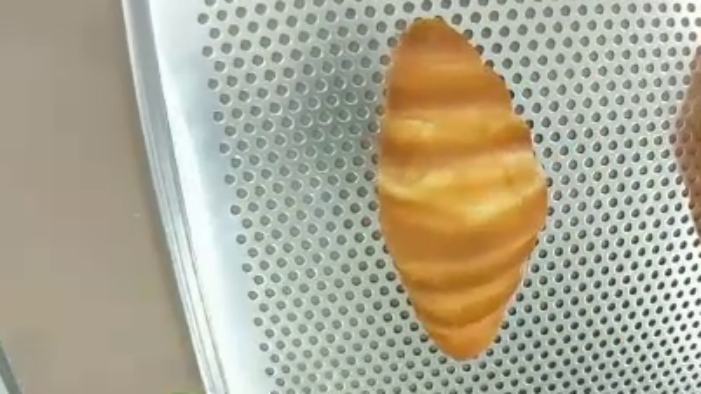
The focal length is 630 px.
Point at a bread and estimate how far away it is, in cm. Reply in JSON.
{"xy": [462, 182], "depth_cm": 23.1}
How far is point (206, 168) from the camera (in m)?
0.265
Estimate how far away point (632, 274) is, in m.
0.302
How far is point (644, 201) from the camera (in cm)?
29.0
